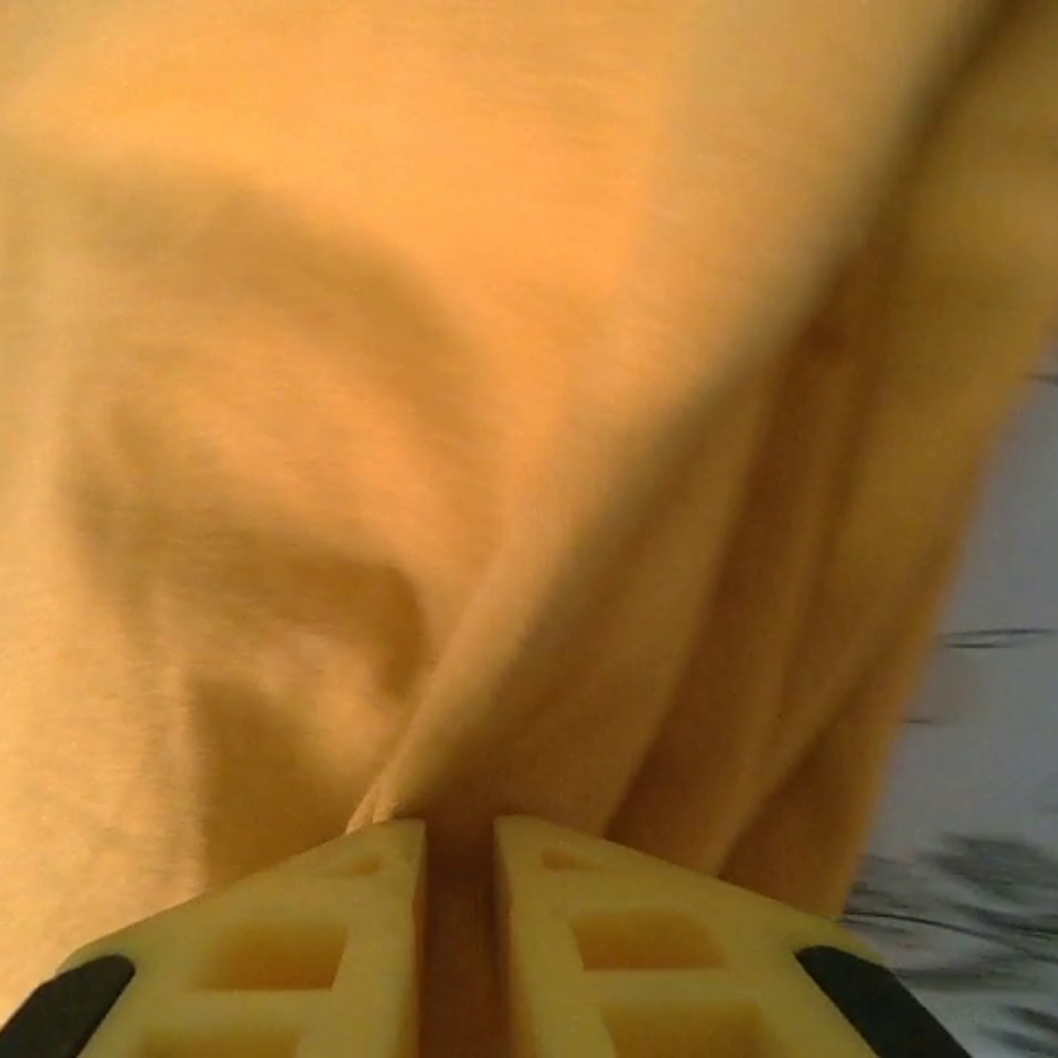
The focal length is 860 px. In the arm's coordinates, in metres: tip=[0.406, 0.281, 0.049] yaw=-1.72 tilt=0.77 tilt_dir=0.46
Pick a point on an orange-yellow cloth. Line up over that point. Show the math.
Orange-yellow cloth: pixel (333, 417)
Going straight down, the gripper lands at: (460, 856)
Gap right in the image: about -0.029 m
Gap up in the image: about 0.059 m
Image right, in the arm's axes = (cos(yaw), sin(yaw)) = (cos(-1.72), sin(-1.72)) = (-0.149, -0.989)
Image up, in the arm's axes = (-sin(yaw), cos(yaw)) = (0.989, -0.149)
Move = gap right * image right + gap up * image up = -0.029 * (-0.149, -0.989) + 0.059 * (0.989, -0.149) = (0.063, 0.020) m
New position = tip + move = (0.406, 0.281) + (0.063, 0.020) = (0.469, 0.301) m
Distance to move = sqrt(0.063^2 + 0.020^2) = 0.066 m
Lined up before moving (within 0.02 m)? 0.066 >= 0.02, so no
